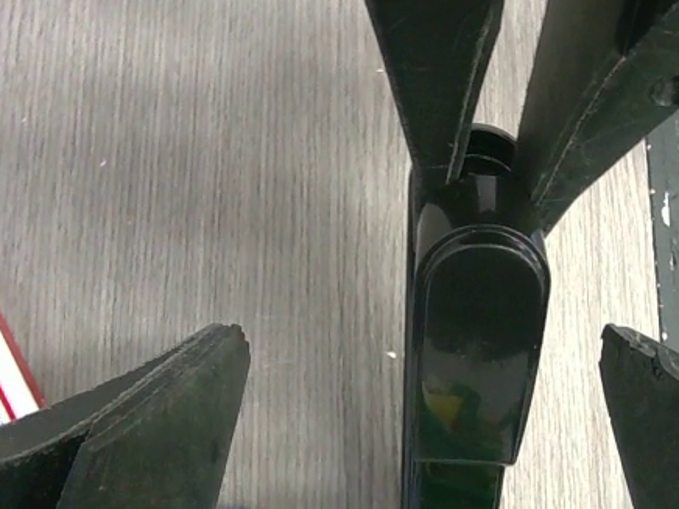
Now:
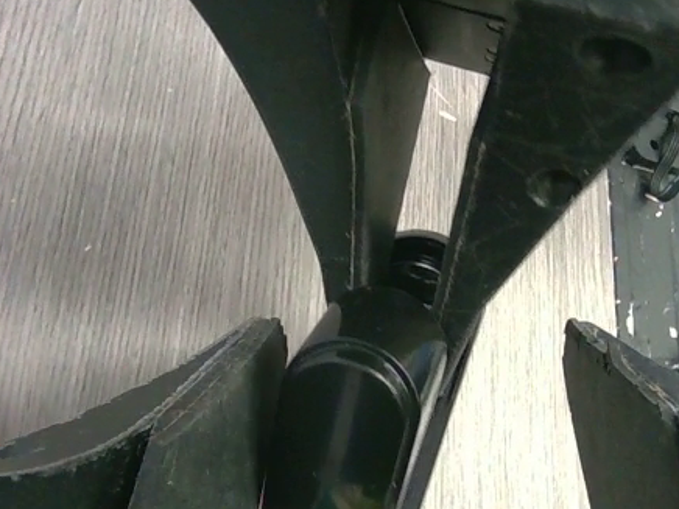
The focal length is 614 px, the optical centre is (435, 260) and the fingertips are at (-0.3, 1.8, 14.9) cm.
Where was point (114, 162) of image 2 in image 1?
[120, 74]
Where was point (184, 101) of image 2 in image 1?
[184, 6]
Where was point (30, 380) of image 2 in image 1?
[63, 294]
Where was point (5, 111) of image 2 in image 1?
[4, 28]
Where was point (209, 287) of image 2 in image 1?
[227, 195]
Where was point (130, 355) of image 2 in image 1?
[156, 267]
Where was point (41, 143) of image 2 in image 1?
[44, 60]
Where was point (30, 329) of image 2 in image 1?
[57, 245]
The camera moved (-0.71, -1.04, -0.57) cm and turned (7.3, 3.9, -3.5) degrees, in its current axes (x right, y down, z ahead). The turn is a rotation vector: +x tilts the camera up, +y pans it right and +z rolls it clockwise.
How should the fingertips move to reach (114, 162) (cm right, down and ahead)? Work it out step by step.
Same point in image 1: (120, 74)
Lens distortion: small
Without the rotation = (120, 74) rotated by (-7.3, -3.9, 3.5) degrees = (86, 131)
Disparity in y = 131 - 162 = -31 px
Pixels from centre = 131 - 260 = -129 px
Depth = (focal length · move down - pixels from centre · move ahead) / disparity = (614 · (-1.04) - (-129) · (-0.57)) / (-31) = (-638.56 - 73.53) / (-31) = -712.09 / (-31) = 23.0 cm
Right of the camera ≈ -12.2 cm
Down from the camera ≈ -3.7 cm
From the fingertips = (right, down, depth) - fingertips = (-12.2, -3.7, 23.0) - (-0.3, 1.8, 14.9) = (-11.9, -5.5, 8.1) cm
Between the fingers? no
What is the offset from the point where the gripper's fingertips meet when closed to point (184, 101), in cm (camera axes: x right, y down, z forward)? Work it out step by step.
Same point in image 1: (184, 6)
Lens distortion: small, but there's too little parallax to triangulate reliably
Depth by eye ≈ 23.9 cm
Right of the camera = (x - centre x) · depth / focal length = (184 - 435) · 23.9 / 614 = -9.8 cm
Down from the camera = (y - centre y) · depth / focal length = (101 - 260) · 23.9 / 614 = -6.2 cm
From the fingertips = (right, down, depth) - fingertips = (-9.8, -6.2, 23.9) - (-0.3, 1.8, 14.9) = (-9.5, -8.0, 9.0) cm
Between the fingers? no
